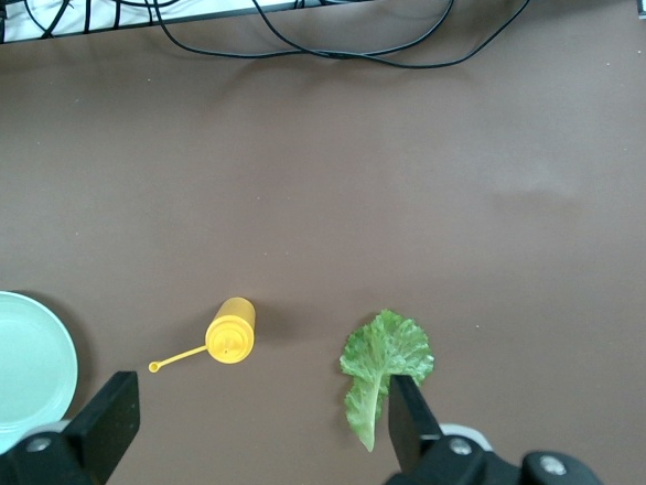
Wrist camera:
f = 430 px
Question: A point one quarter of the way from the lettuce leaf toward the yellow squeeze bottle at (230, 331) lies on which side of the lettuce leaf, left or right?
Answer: Left.

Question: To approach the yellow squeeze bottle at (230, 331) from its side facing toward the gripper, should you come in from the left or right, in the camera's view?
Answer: Right.

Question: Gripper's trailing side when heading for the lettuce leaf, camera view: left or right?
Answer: Left.

